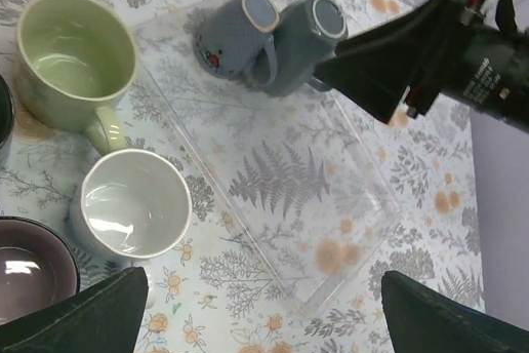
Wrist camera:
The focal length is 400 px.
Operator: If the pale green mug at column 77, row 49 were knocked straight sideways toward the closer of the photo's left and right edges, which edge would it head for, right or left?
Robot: left
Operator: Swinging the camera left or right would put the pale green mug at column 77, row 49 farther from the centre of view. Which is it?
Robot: right
